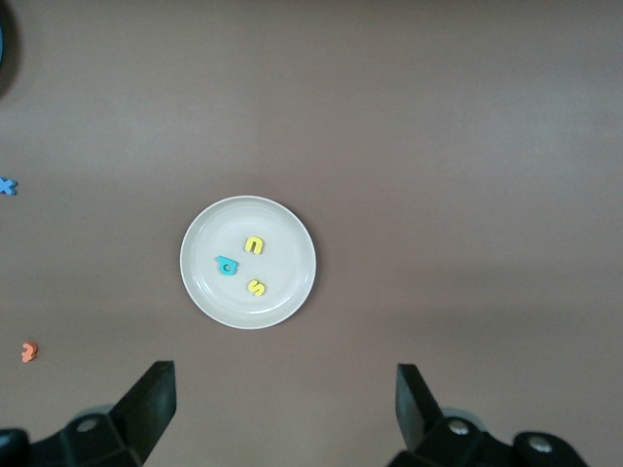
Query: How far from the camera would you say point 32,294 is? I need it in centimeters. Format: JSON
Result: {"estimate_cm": 58.8}
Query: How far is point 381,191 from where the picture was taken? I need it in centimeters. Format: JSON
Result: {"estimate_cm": 55.8}
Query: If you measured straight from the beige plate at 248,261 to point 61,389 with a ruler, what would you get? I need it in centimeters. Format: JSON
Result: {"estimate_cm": 38.3}
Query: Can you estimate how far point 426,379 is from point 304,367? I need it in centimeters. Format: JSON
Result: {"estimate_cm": 19.6}
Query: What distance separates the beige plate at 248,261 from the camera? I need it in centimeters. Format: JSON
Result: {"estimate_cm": 56.9}
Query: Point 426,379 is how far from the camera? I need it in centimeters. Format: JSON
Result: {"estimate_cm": 59.6}
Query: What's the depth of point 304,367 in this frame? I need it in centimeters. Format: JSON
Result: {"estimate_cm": 59.7}
